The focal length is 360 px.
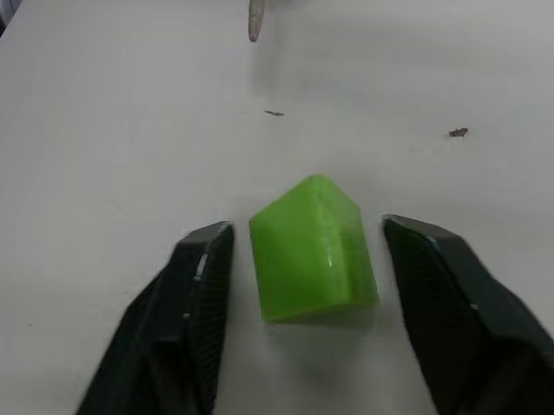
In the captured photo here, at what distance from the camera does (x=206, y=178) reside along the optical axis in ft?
0.35

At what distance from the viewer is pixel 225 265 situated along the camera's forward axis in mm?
86

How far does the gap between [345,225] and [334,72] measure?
0.07 m

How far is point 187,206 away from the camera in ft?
0.34

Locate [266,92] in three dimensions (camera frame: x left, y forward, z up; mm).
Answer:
(4, 121, 39)

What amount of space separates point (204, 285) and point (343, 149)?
2.60 inches

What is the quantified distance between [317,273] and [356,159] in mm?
48

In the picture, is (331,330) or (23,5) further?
(23,5)

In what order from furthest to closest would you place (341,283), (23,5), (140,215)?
1. (23,5)
2. (140,215)
3. (341,283)

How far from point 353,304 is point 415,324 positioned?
1.7 cm

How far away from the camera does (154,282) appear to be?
2.78 inches

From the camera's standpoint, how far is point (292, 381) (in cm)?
8.5

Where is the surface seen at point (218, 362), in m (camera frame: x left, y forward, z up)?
(0.013, 0.078, -0.034)

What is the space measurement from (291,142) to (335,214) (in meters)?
0.04

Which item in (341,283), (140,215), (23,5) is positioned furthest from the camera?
(23,5)

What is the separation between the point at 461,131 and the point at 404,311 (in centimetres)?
6.4

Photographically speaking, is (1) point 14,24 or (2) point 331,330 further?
(1) point 14,24

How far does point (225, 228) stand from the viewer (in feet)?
0.30

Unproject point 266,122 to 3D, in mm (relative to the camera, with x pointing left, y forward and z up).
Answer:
(4, 117, 28)

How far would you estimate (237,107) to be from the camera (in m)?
0.12

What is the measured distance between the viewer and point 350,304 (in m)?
0.07

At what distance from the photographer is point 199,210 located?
0.10 metres

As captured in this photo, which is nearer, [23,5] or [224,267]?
[224,267]
